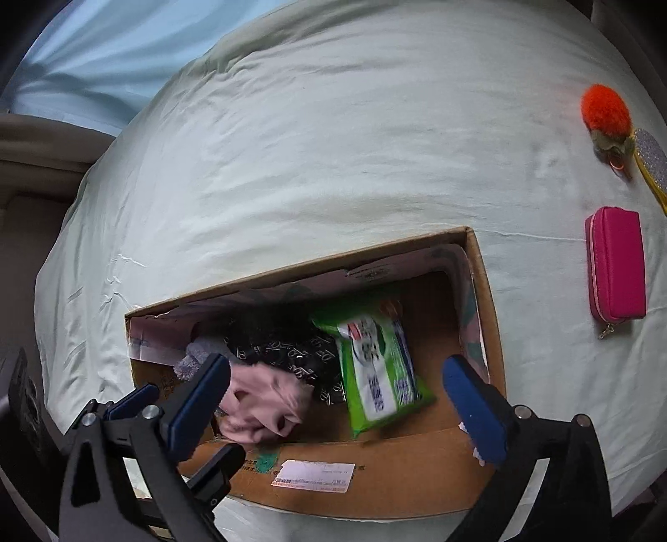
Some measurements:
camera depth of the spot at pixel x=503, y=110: 0.175 meters.
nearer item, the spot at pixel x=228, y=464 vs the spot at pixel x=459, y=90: The spot at pixel x=228, y=464.
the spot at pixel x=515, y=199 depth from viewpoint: 0.175 meters.
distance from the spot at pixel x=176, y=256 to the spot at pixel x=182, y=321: 0.124 meters.
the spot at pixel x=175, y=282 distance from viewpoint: 0.306 meters.
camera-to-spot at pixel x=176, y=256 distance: 0.309 meters.
